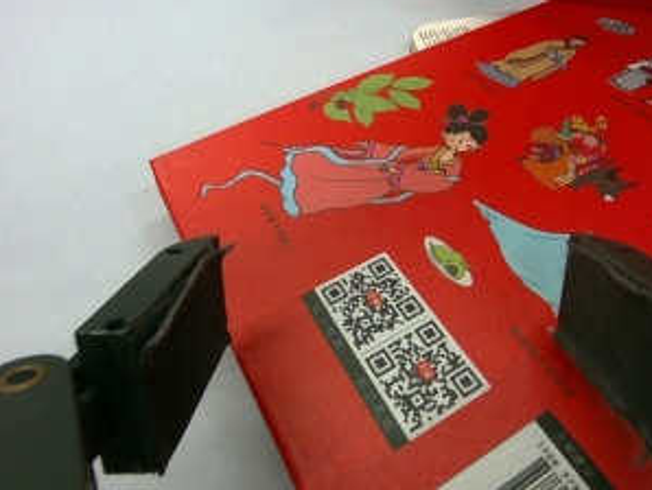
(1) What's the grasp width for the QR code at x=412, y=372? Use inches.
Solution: 1.0 in
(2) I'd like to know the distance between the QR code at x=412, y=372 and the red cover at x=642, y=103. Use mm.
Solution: 124 mm
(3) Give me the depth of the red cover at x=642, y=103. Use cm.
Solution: 15.9 cm
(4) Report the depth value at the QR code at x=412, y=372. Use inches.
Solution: 4.2 in
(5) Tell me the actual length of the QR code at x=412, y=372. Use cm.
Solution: 4.2 cm
